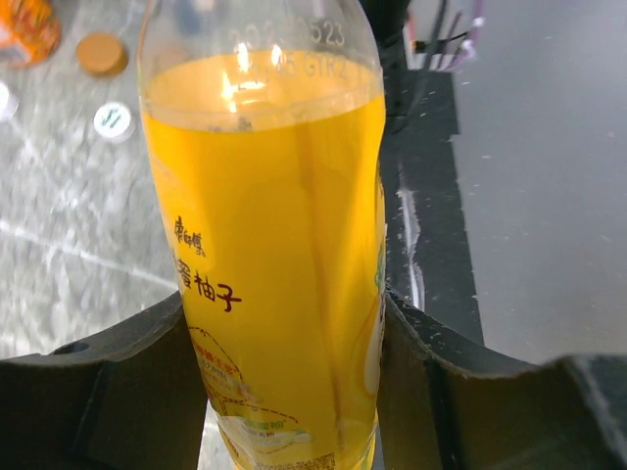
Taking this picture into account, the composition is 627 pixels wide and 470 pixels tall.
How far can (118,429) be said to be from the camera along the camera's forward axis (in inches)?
2.59

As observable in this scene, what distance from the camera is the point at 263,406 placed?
0.088 metres

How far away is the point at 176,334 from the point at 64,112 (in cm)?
31.9

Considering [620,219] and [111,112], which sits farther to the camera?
[620,219]

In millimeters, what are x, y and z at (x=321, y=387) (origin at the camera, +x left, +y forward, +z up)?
(-2, 88, -35)

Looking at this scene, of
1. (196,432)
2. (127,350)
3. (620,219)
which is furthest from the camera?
(620,219)

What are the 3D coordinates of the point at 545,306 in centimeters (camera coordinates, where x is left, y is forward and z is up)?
(-19.4, 31.7, -5.8)

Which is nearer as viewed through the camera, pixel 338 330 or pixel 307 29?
pixel 307 29

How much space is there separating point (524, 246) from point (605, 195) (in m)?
0.101

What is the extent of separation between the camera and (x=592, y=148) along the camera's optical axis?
36.0cm

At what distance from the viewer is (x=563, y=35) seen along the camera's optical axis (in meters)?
0.390

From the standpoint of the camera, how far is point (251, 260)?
0.067 meters

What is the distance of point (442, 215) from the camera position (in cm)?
32.7

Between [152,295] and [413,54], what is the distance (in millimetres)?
320

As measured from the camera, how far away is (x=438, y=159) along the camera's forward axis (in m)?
0.341

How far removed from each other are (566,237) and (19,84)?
0.493 m

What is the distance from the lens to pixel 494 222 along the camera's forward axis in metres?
0.331

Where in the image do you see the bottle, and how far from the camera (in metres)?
(273, 235), 0.065 metres
